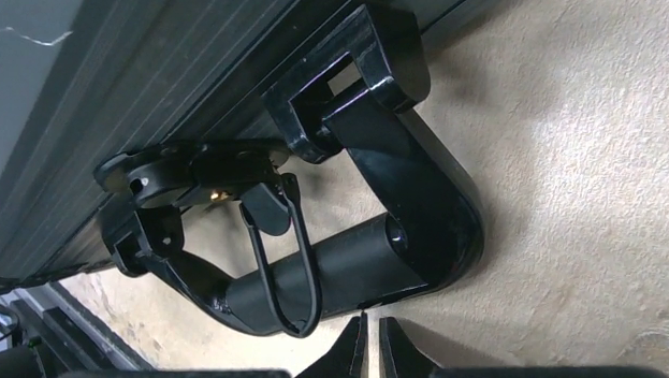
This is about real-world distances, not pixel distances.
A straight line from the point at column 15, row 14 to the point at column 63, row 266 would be 172 millimeters long.
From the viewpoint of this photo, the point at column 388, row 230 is 122 millimeters away.
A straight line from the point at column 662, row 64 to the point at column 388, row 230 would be 73 millimeters long.
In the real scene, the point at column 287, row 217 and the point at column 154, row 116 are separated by 57 millimeters, point to point.
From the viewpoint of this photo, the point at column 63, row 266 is 216 millimeters away.
